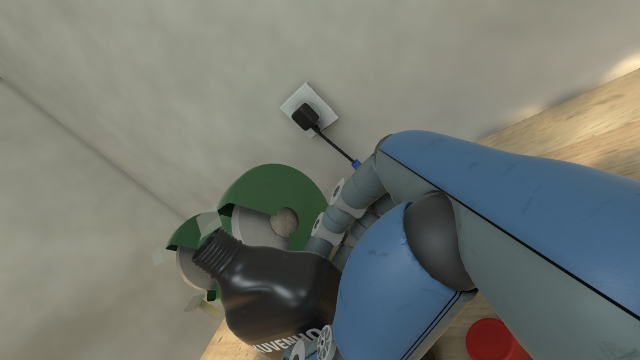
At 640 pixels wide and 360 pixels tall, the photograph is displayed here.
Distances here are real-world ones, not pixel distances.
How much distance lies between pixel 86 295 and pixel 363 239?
1021mm

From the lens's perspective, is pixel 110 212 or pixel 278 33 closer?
pixel 278 33

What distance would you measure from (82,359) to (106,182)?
1.634 ft

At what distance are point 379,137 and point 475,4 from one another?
0.776 ft

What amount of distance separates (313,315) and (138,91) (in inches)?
27.97

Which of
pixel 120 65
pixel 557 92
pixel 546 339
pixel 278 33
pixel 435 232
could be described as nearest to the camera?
pixel 546 339

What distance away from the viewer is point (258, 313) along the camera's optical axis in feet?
0.75

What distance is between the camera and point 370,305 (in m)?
0.12

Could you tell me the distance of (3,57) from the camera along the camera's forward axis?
818 millimetres

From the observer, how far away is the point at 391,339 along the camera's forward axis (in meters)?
0.12

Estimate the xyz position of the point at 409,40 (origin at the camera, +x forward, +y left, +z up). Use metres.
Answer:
(0.413, -0.122, 0.190)

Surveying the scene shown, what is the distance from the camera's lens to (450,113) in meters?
0.46

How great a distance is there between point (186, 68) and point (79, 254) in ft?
2.17

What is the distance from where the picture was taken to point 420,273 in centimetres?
10.8

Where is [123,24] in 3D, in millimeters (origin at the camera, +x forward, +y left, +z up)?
(583, 378, 299)

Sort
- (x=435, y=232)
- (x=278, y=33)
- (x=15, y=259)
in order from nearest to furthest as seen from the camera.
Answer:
1. (x=435, y=232)
2. (x=278, y=33)
3. (x=15, y=259)

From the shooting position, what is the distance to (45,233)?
83.5cm

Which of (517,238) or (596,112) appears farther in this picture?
(596,112)

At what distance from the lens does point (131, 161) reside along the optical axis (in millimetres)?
947

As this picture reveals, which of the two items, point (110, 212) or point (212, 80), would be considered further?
point (110, 212)

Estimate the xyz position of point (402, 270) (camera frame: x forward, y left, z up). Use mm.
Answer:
(111, -30, -33)

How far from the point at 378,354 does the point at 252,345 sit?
17.6cm

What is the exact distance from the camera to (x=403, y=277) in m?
0.11
